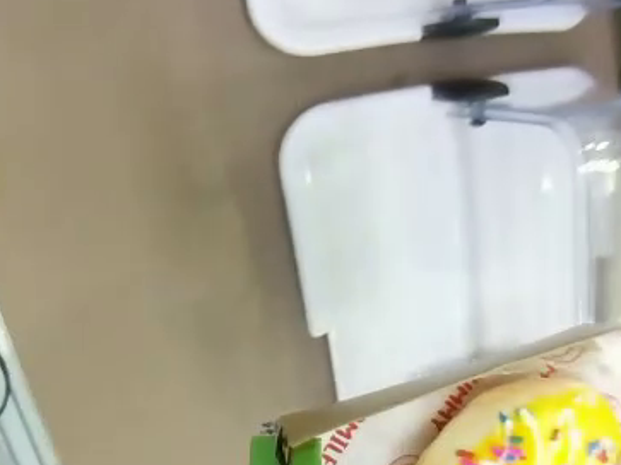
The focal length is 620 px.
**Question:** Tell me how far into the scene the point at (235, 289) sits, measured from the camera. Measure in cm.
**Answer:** 50 centimeters

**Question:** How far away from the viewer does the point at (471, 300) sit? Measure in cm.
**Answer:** 55 centimeters

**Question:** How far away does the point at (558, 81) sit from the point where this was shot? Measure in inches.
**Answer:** 20 inches

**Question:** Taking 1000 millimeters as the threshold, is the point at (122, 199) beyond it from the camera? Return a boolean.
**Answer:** False

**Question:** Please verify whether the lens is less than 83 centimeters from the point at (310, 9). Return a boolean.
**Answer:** True

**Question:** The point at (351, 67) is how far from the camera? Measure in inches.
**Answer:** 19 inches

